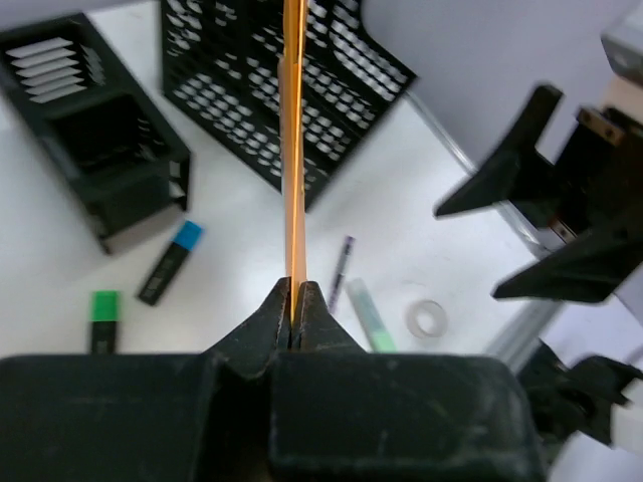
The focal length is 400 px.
Prompt: Checking: how far is the blue-capped marker at column 170, row 262 from my camera right now?
Response: 43.9 centimeters

Prompt: How far does the green-capped marker at column 104, row 320 lie from the point of view of this shot?
Response: 39.6 centimeters

Prompt: Work out how far the black desk organizer at column 95, row 131 is from the camera's viewpoint.
Response: 38.5 centimeters

Prompt: The black desk organizer at column 95, row 131 is how far from the green-capped marker at column 104, row 320?
Response: 18.9 centimeters

Prompt: For this image, determine the depth of the spot at pixel column 322, row 164.
Response: 56.0 centimeters

